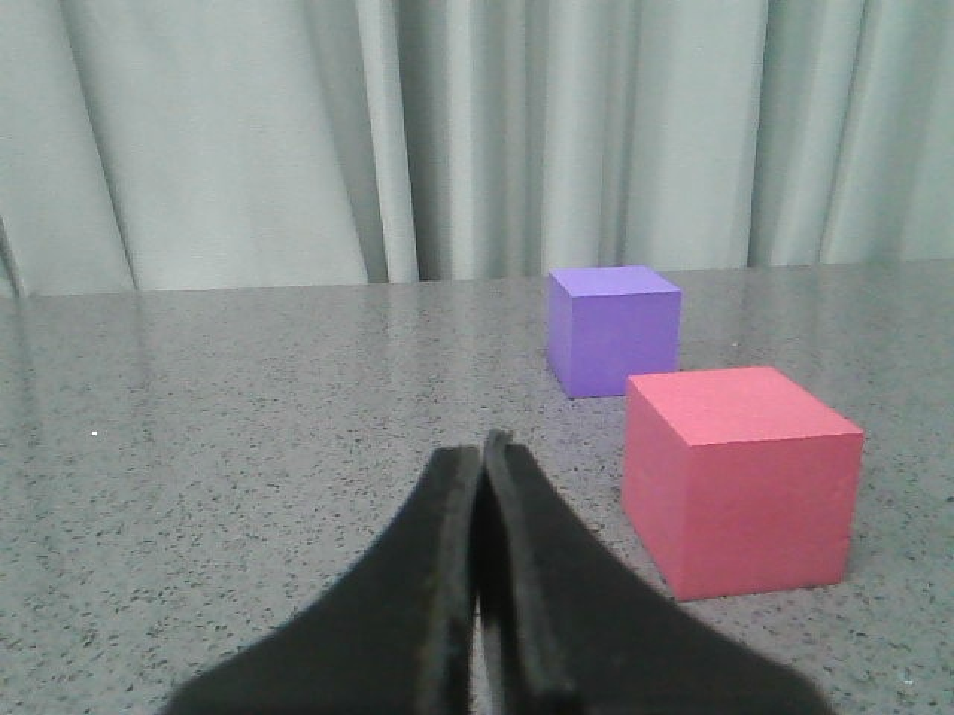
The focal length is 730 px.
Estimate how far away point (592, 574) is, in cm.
7.8
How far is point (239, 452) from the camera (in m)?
0.354
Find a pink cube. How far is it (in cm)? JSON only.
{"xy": [740, 465], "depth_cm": 23.5}
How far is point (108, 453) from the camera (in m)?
0.357
